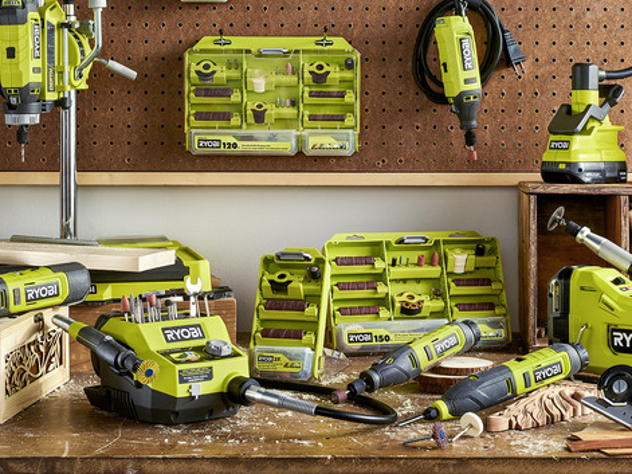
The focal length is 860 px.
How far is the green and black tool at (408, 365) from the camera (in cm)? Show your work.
Edges: (334, 400), (478, 326)
True size across the view ≈ 24.5 cm
Size in pixels = √((478 − 334)² + (400 − 326)²) = 162 px
Distance from the camera = focal length × true size / size in pixels = 860 × 24.5 / 162 = 130.1 cm
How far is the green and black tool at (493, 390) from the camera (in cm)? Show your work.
Edges: (398, 423), (587, 353)
True size across the view ≈ 28.2 cm
Size in pixels = √((587 − 398)² + (423 − 353)²) = 202 px
Distance from the camera = focal length × true size / size in pixels = 860 × 28.2 / 202 = 120.1 cm
